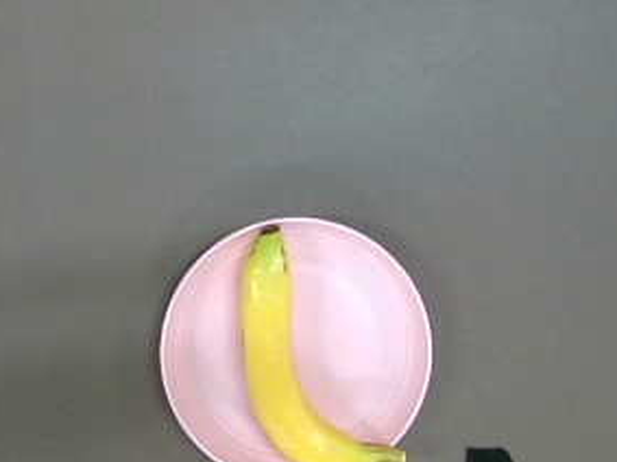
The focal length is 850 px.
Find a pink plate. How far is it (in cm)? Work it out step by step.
Position in the image: (360, 323)
Edges: (177, 419), (411, 279)
Size in pixels = sqrt((411 - 177)**2 + (419 - 279)**2) = 273 px
True size ~ 19.8 cm
Distance from the camera = focal length * true size / size in pixels = 850 * 19.8 / 273 = 61.6 cm
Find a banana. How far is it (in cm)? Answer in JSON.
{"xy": [306, 439], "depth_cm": 59.6}
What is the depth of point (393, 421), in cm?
61.5
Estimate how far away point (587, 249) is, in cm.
63.4
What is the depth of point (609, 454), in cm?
63.7
